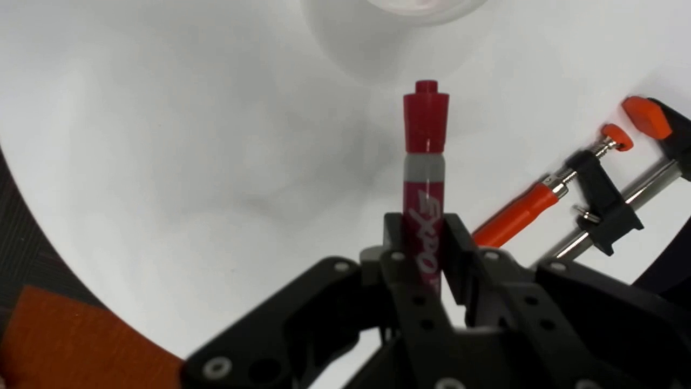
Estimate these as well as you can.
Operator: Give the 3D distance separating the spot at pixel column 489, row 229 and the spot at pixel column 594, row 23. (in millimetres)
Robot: Estimated: 182 millimetres.
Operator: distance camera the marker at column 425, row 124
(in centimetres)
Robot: Depth: 15.1 centimetres.
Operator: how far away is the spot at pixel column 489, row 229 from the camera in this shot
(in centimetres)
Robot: 35.7 centimetres.
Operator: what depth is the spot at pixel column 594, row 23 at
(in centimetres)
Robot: The depth is 30.5 centimetres.
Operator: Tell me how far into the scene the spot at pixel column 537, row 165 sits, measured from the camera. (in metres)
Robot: Roughly 0.351 metres.
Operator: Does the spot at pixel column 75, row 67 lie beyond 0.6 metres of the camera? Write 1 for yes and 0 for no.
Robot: 0
